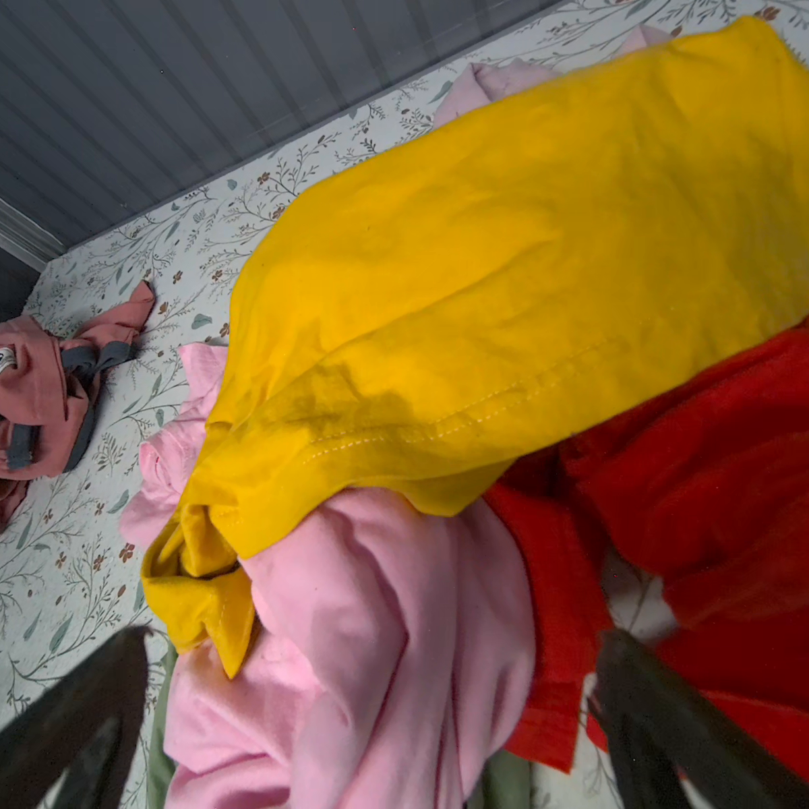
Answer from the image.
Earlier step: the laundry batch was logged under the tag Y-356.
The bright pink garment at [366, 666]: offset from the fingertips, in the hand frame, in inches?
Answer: Left: 0.0 inches; down: 1.4 inches; forward: 0.9 inches
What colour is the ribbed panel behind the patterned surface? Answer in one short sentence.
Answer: The ribbed panel is dark grey.
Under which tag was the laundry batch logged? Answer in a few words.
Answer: Tag Y-356
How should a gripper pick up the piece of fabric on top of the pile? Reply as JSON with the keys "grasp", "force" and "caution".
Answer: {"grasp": "pinch a raised fold or loose edge", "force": "light but firm", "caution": "lift slowly so the cloths underneath are not dragged along"}
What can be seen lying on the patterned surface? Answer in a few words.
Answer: Several crumpled garments or cloths
